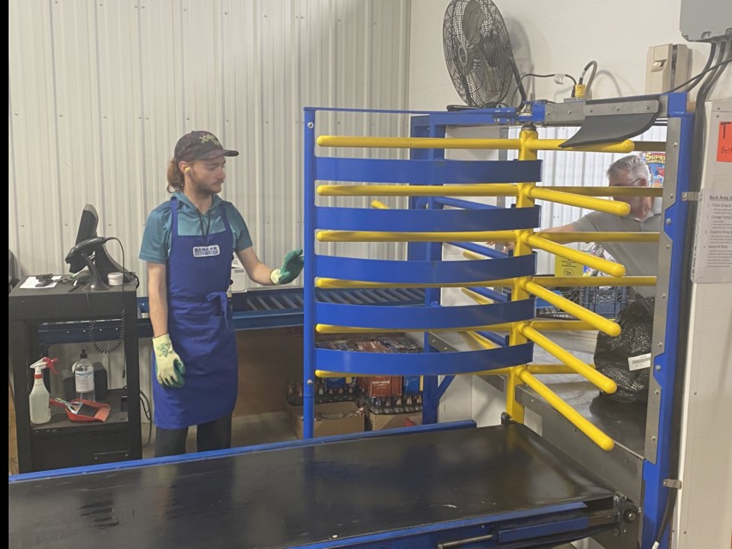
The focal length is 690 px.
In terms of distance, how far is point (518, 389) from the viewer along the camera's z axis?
247cm

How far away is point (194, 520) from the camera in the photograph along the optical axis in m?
1.76

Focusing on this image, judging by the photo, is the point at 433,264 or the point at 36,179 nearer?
the point at 433,264

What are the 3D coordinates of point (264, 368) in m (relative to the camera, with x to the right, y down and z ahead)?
(-0.68, 0.63, 4.66)

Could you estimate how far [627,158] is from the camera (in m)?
3.23

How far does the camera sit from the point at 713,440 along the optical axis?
1746 millimetres

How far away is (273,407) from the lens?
475 cm

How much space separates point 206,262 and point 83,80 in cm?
152

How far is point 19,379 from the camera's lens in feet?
11.4

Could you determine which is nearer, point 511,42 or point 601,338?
point 601,338

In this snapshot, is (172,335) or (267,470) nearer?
(267,470)

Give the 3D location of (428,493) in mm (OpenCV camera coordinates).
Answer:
(172, 602, 1905)

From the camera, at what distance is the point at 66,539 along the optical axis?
5.52ft

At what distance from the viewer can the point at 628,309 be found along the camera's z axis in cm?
234

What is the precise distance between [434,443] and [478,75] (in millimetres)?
1797

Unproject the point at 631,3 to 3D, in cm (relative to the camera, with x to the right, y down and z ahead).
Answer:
(96, -98, 251)

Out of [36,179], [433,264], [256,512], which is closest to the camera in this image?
[256,512]

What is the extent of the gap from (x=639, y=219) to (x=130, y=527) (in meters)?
2.41

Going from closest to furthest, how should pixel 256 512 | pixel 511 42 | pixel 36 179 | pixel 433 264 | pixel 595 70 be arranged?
pixel 256 512 → pixel 433 264 → pixel 595 70 → pixel 511 42 → pixel 36 179

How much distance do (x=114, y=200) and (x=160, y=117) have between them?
1.92 ft

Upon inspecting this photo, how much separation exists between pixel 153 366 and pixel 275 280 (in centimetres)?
80

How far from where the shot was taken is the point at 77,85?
411cm

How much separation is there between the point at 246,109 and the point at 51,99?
1135 mm
